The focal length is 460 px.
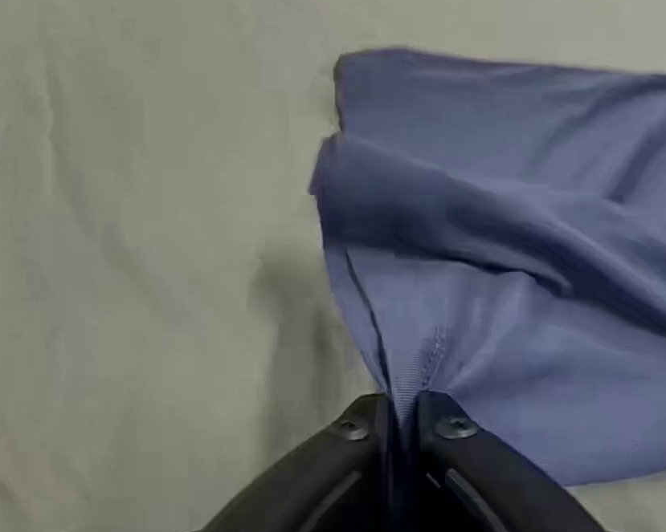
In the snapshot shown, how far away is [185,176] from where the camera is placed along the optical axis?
272mm

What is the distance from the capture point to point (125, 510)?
0.18 metres

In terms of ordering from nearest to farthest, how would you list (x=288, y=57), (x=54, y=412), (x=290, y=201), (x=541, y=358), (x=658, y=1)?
(x=541, y=358) < (x=54, y=412) < (x=290, y=201) < (x=288, y=57) < (x=658, y=1)

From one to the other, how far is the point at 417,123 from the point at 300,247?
0.377 ft

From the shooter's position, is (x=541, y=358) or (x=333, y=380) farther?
(x=333, y=380)

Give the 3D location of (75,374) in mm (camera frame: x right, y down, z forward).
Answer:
(-133, 59, 212)

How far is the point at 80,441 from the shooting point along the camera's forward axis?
196mm

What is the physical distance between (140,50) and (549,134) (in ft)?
1.10

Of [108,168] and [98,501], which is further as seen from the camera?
[108,168]

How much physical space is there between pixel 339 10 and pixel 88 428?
0.38m

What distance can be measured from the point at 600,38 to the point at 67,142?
0.48 m

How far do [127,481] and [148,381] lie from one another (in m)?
0.05

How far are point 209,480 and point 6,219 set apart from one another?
21.1 cm

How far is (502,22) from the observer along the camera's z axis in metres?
0.37

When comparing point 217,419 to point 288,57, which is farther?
point 288,57

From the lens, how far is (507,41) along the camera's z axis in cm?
34.9

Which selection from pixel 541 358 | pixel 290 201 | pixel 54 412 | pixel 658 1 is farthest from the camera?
pixel 658 1

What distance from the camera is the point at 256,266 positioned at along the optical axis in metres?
0.24

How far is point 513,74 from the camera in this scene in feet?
1.00

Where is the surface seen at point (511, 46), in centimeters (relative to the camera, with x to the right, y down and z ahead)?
(15.3, -18.9, 34.5)

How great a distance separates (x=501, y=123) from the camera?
276 millimetres

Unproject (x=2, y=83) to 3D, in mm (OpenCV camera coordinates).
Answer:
(-311, -151, 331)

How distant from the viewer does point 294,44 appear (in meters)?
0.34
